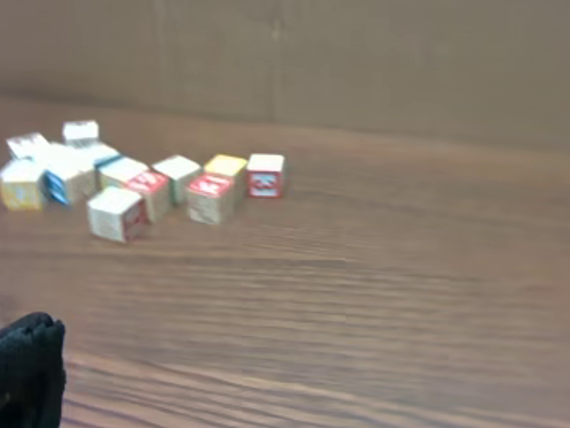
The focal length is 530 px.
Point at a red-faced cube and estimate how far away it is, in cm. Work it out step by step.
Location: (265, 168)
Edges: (266, 154), (266, 197)
Size in pixels = 197 - 154 = 43 px
Actual size ≈ 4.0 cm
Distance = focal length · actual size / size in pixels = 530 · 4.0 / 43 = 49.3 cm
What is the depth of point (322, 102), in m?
0.63
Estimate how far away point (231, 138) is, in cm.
60.0
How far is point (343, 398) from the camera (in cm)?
29.4
